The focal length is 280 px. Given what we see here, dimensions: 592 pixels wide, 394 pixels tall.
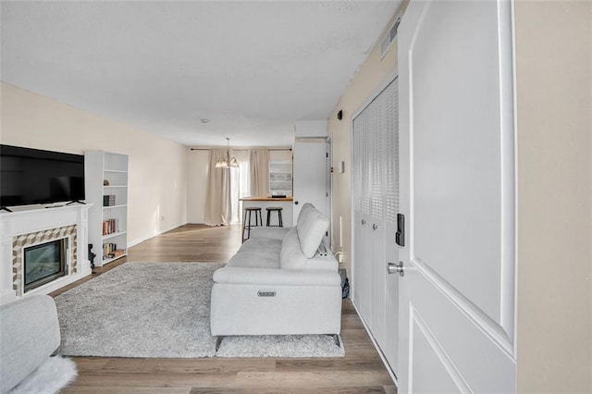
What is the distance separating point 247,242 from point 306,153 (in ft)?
6.51

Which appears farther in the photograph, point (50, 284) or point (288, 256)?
point (50, 284)

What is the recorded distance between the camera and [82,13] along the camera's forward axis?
1808 mm

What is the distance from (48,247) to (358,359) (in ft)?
12.1

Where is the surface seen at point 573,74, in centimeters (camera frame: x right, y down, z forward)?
(39, -17, 39)

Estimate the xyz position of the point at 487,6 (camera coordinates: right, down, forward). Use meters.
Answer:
(0.36, -0.35, 0.52)

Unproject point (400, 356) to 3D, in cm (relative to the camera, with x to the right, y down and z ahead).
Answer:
(39, 60, 105)

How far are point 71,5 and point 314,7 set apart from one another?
4.96ft

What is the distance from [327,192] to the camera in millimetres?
4680

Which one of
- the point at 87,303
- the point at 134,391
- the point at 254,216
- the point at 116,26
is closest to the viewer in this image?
the point at 134,391

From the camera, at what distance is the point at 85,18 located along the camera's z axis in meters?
1.86

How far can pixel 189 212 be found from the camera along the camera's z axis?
827 centimetres

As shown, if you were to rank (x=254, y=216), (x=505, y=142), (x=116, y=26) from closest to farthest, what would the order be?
(x=505, y=142)
(x=116, y=26)
(x=254, y=216)

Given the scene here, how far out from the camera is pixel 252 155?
8125 mm

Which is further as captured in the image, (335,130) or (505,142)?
(335,130)

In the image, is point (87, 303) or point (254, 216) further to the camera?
point (254, 216)

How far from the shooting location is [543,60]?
1.36ft

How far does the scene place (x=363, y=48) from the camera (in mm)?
2246

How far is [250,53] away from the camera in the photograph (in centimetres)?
234

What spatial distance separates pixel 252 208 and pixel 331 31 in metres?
4.58

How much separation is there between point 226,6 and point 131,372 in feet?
7.93

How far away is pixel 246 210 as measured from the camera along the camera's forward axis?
6.22 m

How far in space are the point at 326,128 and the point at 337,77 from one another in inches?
74.8
